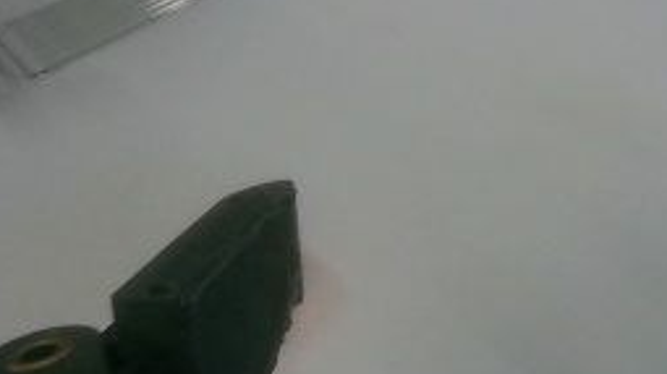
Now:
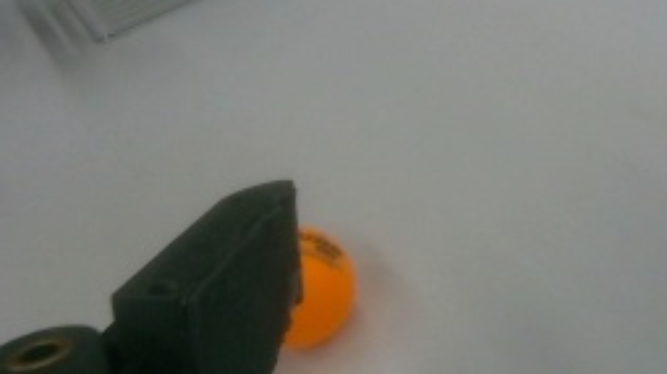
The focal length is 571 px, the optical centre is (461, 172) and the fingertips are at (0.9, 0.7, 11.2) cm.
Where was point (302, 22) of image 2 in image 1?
[234, 47]
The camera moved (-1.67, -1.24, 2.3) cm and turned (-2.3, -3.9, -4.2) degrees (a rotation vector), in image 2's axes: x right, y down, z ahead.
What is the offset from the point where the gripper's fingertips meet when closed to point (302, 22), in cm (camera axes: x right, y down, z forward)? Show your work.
Match in image 1: (234, 47)
Lens distortion: small
Without the rotation = (234, 47) rotated by (2.3, 3.9, 4.2) degrees = (286, 11)
Parallax in x = 286 − 302 = -16 px
Pixels from centre = 286 − 461 = -175 px
Depth = (focal length × move right − pixels from centre × move ahead) ÷ parallax = (571 × (-1.67) − (-175) × 2.3) ÷ (-16) = (-953.57 − (-402.5)) ÷ (-16) = -551.07 ÷ (-16) = 34.4 cm
Right of the camera = (x − centre x) × depth ÷ focal length = (302 − 461) × 34.4 ÷ 571 = -9.6 cm
Down from the camera = (y − centre y) × depth ÷ focal length = (22 − 172) × 34.4 ÷ 571 = -9.0 cm
Offset = (right, down, depth) − fingertips = (-9.6, -9.0, 34.4) − (0.9, 0.7, 11.2) = (-10.5, -9.7, 23.2) cm
Is that point where the fingertips would close? no
